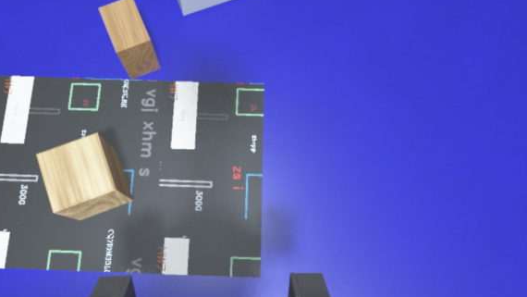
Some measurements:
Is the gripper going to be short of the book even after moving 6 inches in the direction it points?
no
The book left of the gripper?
yes
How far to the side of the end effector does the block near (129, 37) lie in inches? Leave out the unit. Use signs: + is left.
+2.4
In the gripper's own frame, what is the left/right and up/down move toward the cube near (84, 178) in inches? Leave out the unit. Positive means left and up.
(+3.1, +0.7)
